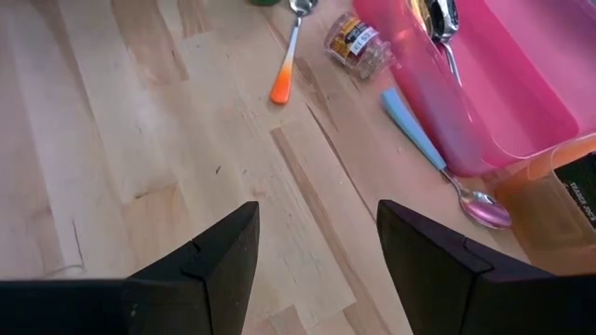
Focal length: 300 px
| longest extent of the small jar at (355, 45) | 0.062 m |
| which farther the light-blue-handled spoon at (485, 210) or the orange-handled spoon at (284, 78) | the orange-handled spoon |
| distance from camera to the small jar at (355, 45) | 0.273 m |
